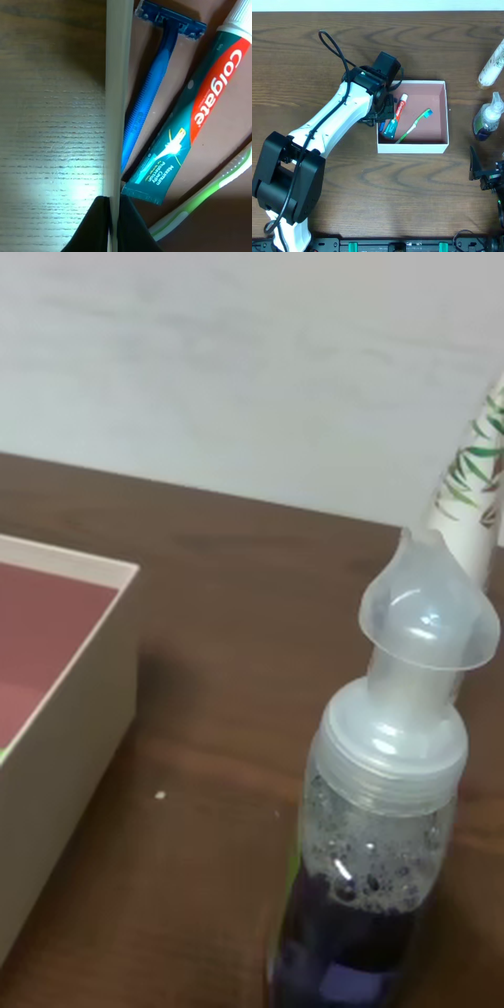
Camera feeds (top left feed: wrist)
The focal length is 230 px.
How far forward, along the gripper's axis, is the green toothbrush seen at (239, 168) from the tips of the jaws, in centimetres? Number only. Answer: 6.9
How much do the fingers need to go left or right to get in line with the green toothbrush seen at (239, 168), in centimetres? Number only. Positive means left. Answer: -10.0
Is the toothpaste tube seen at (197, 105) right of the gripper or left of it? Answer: right
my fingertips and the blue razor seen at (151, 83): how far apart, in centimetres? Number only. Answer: 8.2
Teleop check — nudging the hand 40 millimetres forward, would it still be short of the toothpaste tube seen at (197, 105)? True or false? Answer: true
